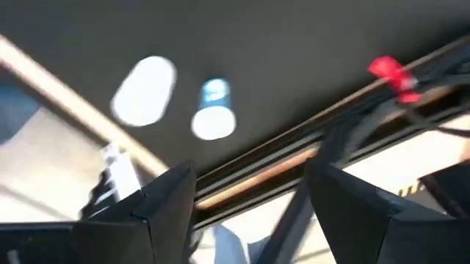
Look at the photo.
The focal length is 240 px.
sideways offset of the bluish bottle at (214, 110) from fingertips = left by 1 in
